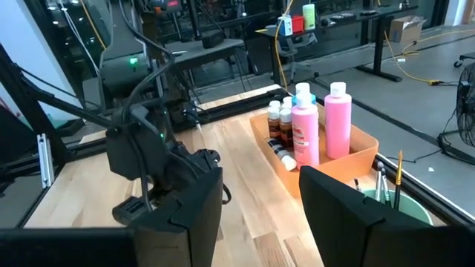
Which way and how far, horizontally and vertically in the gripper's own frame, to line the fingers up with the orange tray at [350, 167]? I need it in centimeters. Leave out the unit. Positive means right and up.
[18.6, -15.6]
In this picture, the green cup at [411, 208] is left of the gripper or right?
right
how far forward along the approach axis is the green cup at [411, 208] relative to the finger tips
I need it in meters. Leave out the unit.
0.130
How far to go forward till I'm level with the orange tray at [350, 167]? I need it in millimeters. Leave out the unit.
292
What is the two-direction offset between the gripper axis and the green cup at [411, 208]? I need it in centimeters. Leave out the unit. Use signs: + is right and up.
[18.3, -12.0]
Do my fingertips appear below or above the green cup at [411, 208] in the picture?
above
